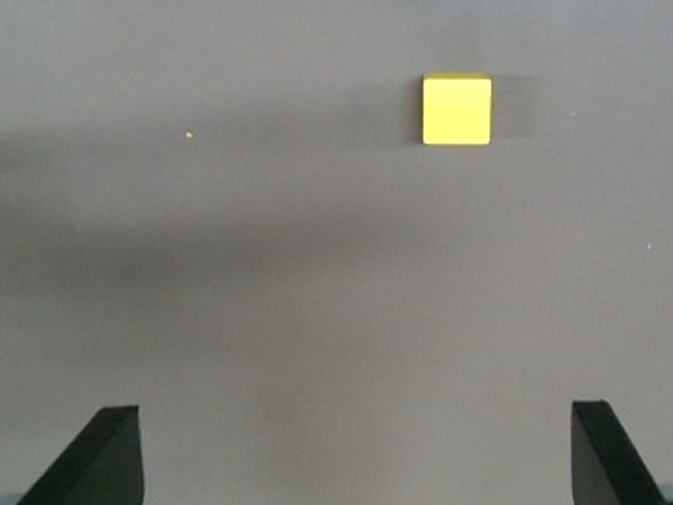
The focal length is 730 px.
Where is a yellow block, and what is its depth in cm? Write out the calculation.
Position in the image: (458, 101)
Edges: (456, 74), (456, 144)
Apparent size = 144 - 74 = 70 px
Actual size ~ 5.2 cm
Depth = focal length * actual size / apparent size = 730 * 5.2 / 70 = 54.2 cm
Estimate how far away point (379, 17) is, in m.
0.577
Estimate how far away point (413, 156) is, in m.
0.599
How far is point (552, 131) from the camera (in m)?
0.591
